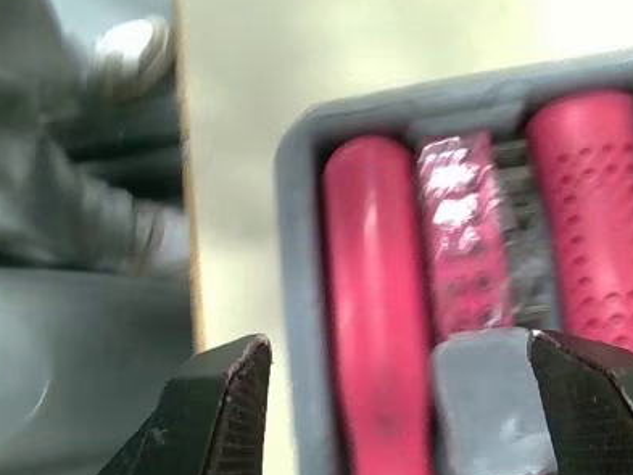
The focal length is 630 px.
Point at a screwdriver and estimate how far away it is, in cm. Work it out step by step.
Location: (371, 210)
Opposite edges: (341, 415), (429, 409)
Apparent span = √((429 − 341)² + (415 − 409)²) = 88 px
Actual span ≈ 2.0 cm
Distance from the camera = focal length × actual span / apparent span = 630 × 2.0 / 88 = 14.3 cm
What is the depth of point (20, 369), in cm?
25.9
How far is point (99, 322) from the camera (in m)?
0.292
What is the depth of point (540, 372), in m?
0.113
